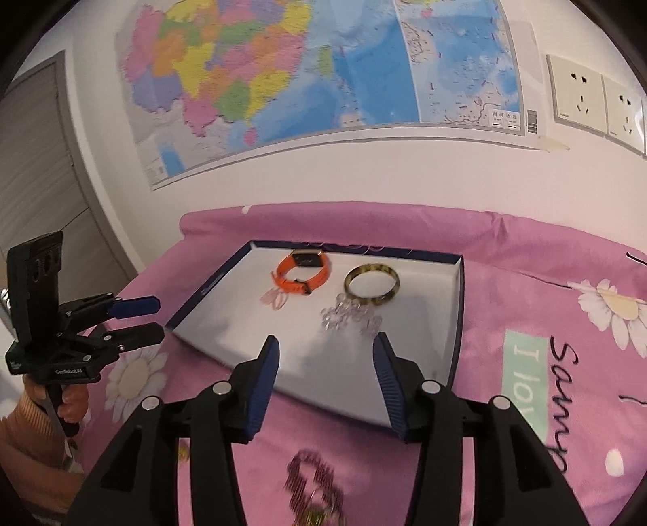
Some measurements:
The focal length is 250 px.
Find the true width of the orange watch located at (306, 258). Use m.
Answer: It measures about 0.068 m.
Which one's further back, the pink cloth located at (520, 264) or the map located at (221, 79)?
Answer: The farther one is the map.
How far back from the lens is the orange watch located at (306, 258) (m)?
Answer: That's 0.316 m.
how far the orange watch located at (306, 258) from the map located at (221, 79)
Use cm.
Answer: The distance is about 36.0 cm.
